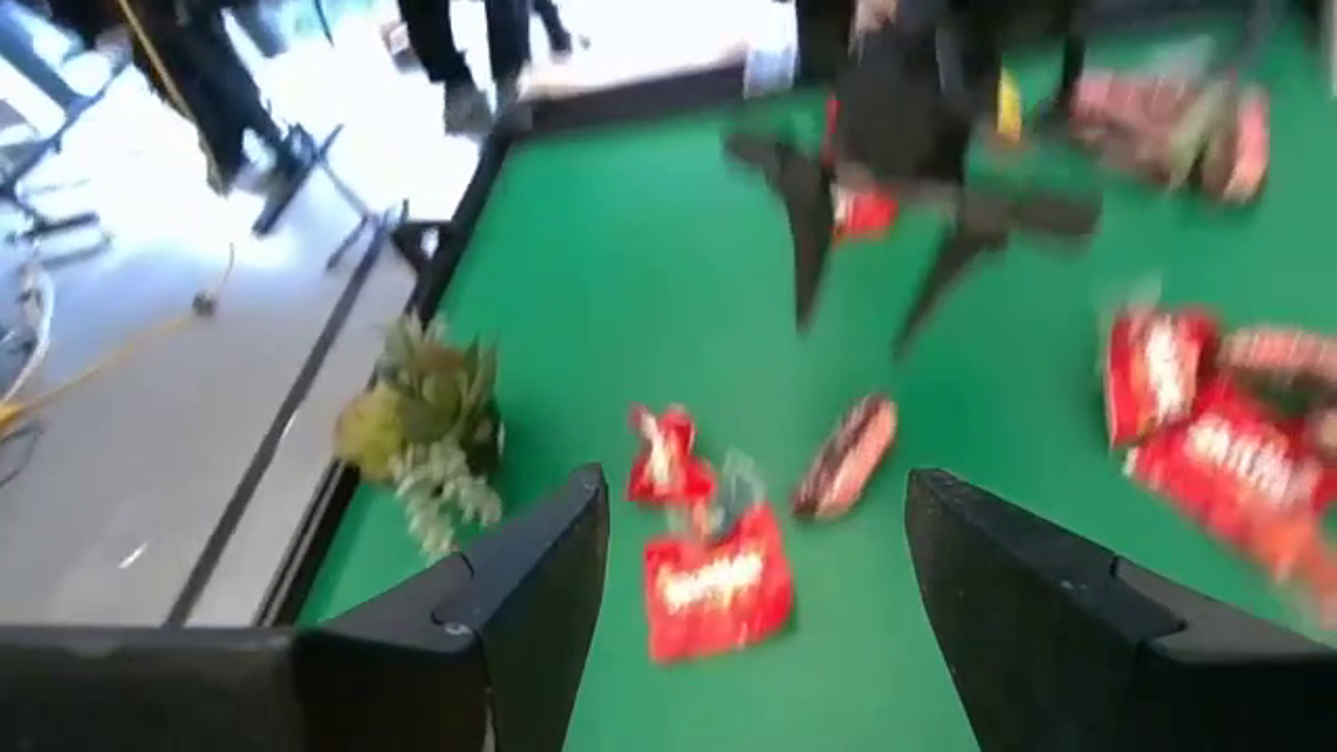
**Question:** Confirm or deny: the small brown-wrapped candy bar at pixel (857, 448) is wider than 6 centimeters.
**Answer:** no

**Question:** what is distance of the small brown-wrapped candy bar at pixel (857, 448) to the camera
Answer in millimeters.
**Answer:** 398 millimeters

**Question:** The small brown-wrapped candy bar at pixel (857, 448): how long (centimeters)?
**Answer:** 8.5 centimeters

